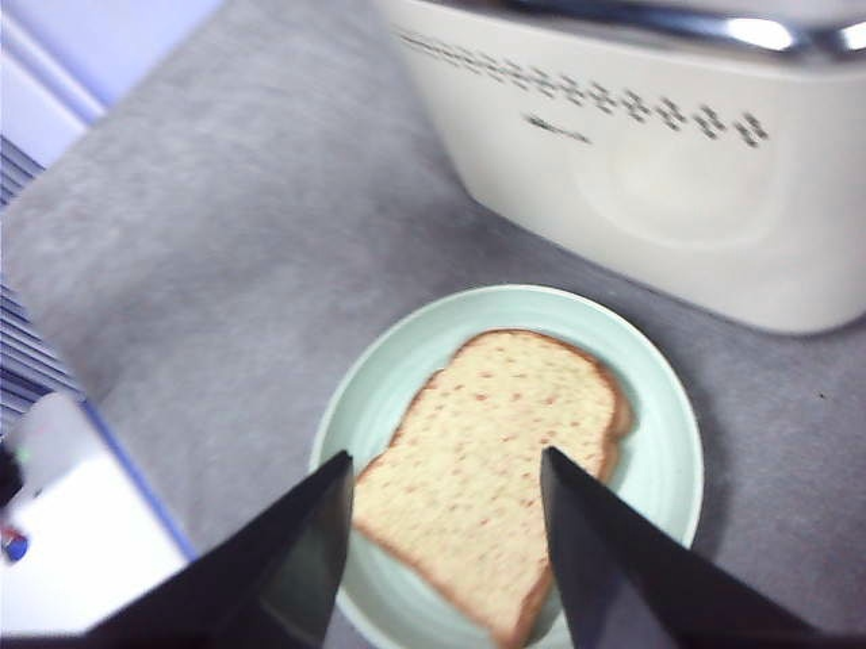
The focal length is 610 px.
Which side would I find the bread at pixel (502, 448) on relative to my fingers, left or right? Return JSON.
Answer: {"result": "right"}
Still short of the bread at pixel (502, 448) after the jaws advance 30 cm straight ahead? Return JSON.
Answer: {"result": false}
